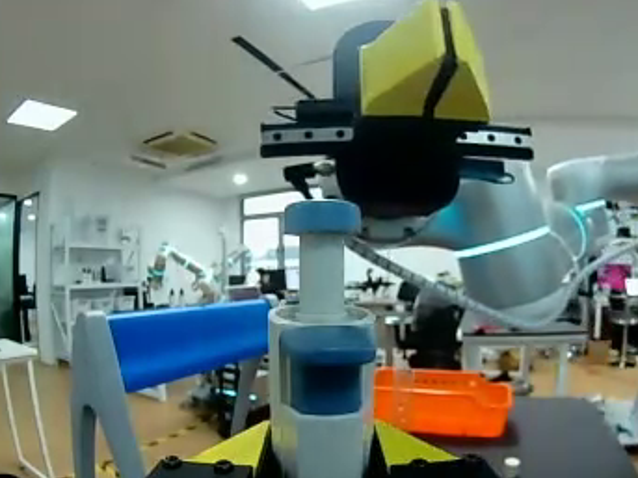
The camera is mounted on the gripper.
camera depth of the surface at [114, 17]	1.93 metres
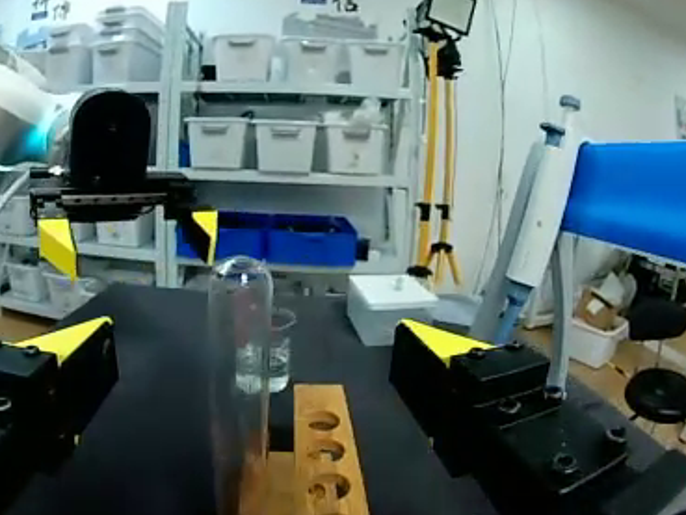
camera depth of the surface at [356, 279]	0.61 metres
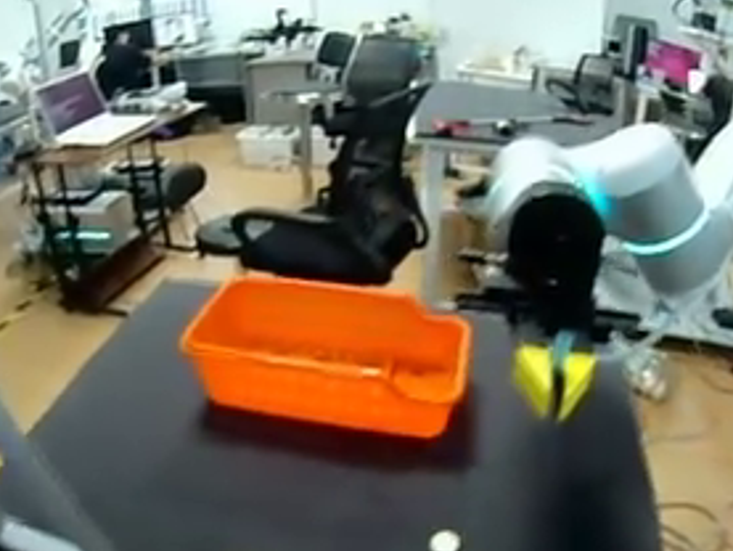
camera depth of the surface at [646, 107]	4.23 metres
